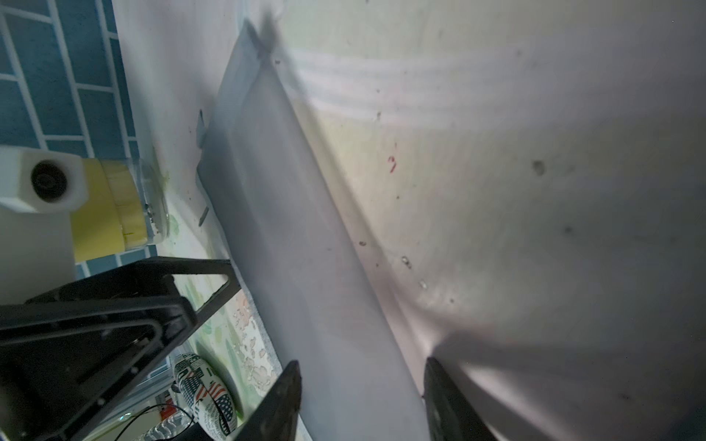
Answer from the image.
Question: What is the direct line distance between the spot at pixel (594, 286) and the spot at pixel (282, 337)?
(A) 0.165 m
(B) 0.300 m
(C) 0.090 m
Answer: A

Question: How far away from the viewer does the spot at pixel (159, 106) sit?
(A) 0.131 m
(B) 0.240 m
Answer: B

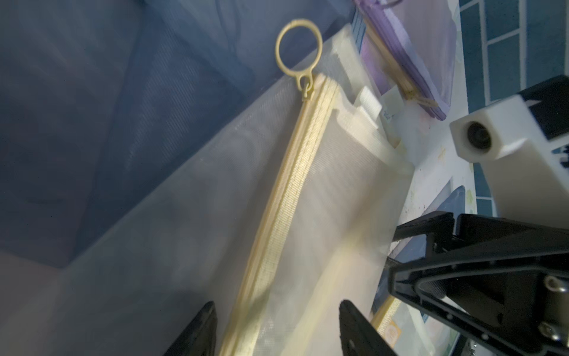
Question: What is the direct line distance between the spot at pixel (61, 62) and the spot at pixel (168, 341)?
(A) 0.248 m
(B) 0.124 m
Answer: B

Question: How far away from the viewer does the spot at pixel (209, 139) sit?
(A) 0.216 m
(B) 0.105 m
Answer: B

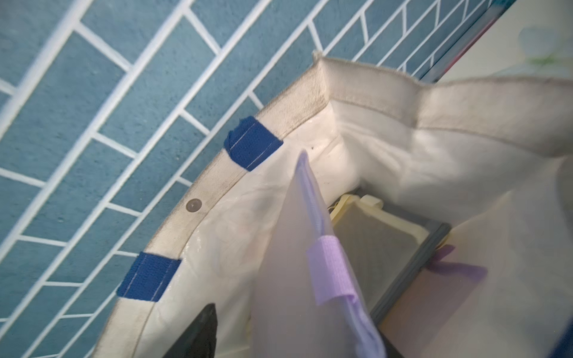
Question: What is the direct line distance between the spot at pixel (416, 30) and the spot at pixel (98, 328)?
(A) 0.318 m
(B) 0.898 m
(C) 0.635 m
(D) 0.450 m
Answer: C

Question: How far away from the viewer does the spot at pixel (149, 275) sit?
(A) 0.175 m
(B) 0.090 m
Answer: A

